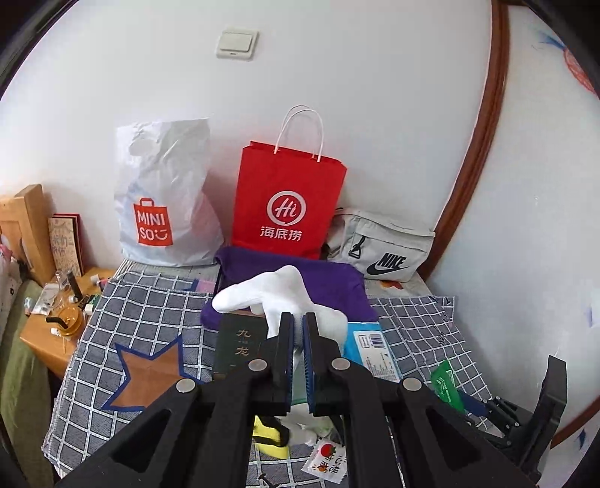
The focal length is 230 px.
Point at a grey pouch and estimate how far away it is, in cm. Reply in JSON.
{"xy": [380, 246], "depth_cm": 58.5}
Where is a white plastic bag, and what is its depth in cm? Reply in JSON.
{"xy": [169, 222], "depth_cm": 38.1}
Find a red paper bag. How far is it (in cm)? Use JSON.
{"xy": [288, 190], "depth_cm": 47.4}
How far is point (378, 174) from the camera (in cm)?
60.9
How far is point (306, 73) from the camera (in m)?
0.41
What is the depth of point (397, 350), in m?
0.44
